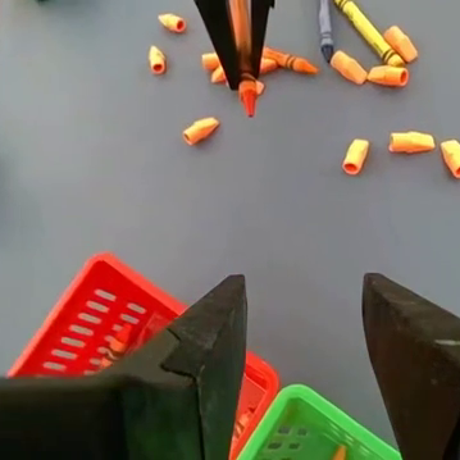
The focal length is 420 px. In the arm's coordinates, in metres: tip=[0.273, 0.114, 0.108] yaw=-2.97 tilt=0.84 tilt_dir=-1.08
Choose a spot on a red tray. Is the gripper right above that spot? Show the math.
Red tray: at (110, 299)
Where the gripper would land: (361, 356)
Gap right in the image ≈ -0.124 m
Gap up in the image ≈ 0.029 m
Image right, in the arm's axes = (cos(yaw), sin(yaw)) = (cos(-2.97), sin(-2.97)) = (-0.985, -0.171)
Image up, in the arm's axes = (-sin(yaw), cos(yaw)) = (0.171, -0.985)
Move = gap right × image right + gap up × image up = -0.124 × (-0.985, -0.171) + 0.029 × (0.171, -0.985) = (0.127, -0.007) m
New position = tip + move = (0.273, 0.114) + (0.127, -0.007) = (0.400, 0.107) m
Length of the move = √(0.127² + (-0.007)²) = 0.127 m
Lined up (within 0.02 m)? 0.127 ≥ 0.02, so no
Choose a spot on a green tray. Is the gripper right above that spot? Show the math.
Green tray: at (305, 428)
Where the gripper would land: (361, 356)
Gap right in the image ≈ -0.023 m
Gap up in the image ≈ -0.033 m
Image right, in the arm's axes = (cos(yaw), sin(yaw)) = (cos(-2.97), sin(-2.97)) = (-0.985, -0.171)
Image up, in the arm's axes = (-sin(yaw), cos(yaw)) = (0.171, -0.985)
Move = gap right × image right + gap up × image up = -0.023 × (-0.985, -0.171) + (-0.033) × (0.171, -0.985) = (0.017, 0.036) m
New position = tip + move = (0.273, 0.114) + (0.017, 0.036) = (0.290, 0.150) m
Length of the move = √(0.017² + 0.036²) = 0.040 m
Lined up (within 0.02 m)? 0.040 ≥ 0.02, so no
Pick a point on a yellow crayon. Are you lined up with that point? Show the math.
Yellow crayon: at (373, 42)
Where the gripper would land: (361, 356)
Gap right in the image ≈ 0.026 m
Gap up in the image ≈ 0.193 m
Image right, in the arm's axes = (cos(yaw), sin(yaw)) = (cos(-2.97), sin(-2.97)) = (-0.985, -0.171)
Image up, in the arm's axes = (-sin(yaw), cos(yaw)) = (0.171, -0.985)
Move = gap right × image right + gap up × image up = 0.026 × (-0.985, -0.171) + 0.193 × (0.171, -0.985) = (0.007, -0.195) m
New position = tip + move = (0.273, 0.114) + (0.007, -0.195) = (0.280, -0.081) m
Length of the move = √(0.007² + (-0.195)²) = 0.195 m
Lined up (within 0.02 m)? 0.195 ≥ 0.02, so no
